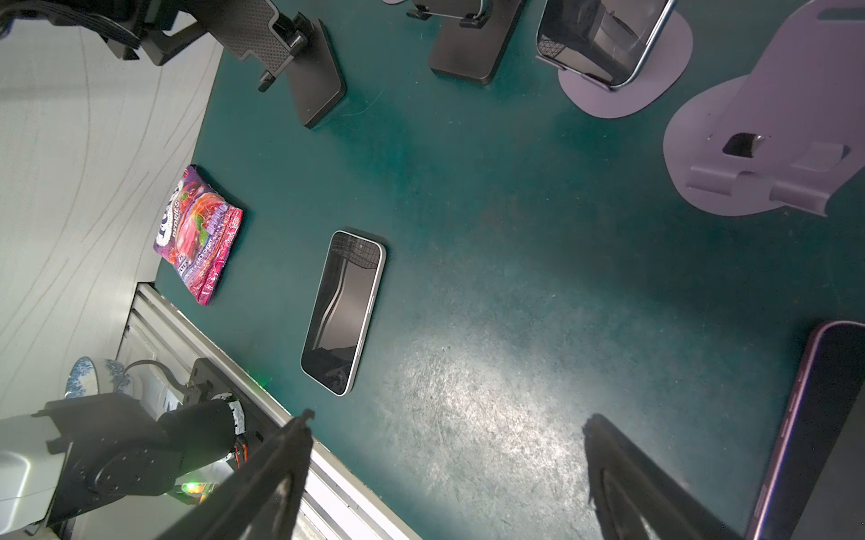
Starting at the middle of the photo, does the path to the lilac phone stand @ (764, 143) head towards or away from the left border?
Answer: Away from.
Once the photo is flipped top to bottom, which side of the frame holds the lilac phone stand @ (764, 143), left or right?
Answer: Right.
